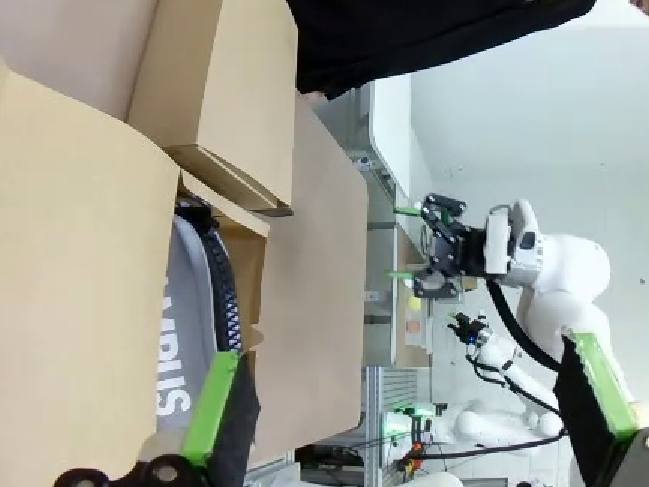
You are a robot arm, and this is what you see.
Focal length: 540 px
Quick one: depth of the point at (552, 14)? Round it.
0.75 m
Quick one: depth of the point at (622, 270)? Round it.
3.26 m
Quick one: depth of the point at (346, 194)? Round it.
1.16 m
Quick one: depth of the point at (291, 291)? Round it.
0.87 m
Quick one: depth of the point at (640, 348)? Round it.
3.12 m
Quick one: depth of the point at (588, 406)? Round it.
0.11 m
